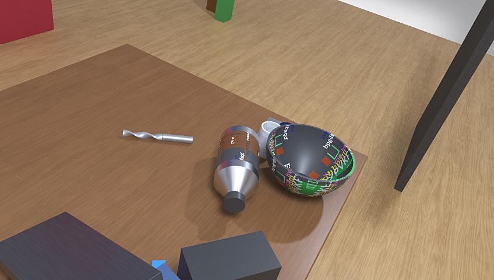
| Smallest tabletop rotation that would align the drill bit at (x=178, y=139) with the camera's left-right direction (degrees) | 6 deg |
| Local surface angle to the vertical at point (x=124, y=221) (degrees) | 90 deg |
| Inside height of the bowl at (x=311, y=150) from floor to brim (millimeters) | 70 millimetres |
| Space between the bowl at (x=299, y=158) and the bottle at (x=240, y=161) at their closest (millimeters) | 11 millimetres |
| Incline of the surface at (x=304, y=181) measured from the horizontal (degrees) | 85 deg |
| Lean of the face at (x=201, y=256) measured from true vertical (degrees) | 90 deg |
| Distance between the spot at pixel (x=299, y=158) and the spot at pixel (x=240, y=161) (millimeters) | 153 millimetres |
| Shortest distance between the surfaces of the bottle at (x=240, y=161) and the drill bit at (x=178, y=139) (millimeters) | 49 millimetres |
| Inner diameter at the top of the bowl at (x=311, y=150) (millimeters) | 135 millimetres |
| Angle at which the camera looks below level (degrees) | 36 deg |
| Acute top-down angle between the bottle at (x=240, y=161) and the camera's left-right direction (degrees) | 88 deg |
